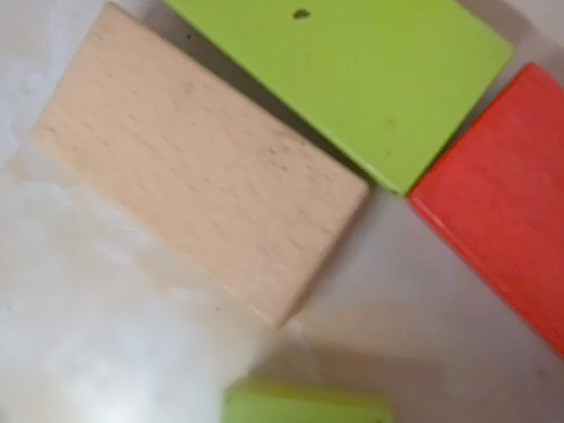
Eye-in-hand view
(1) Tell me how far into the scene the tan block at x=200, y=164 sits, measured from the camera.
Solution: 10.2cm
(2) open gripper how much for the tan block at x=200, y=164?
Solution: 2.9cm
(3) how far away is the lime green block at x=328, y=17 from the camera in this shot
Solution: 9.8cm
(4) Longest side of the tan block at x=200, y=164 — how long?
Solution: 6.0cm
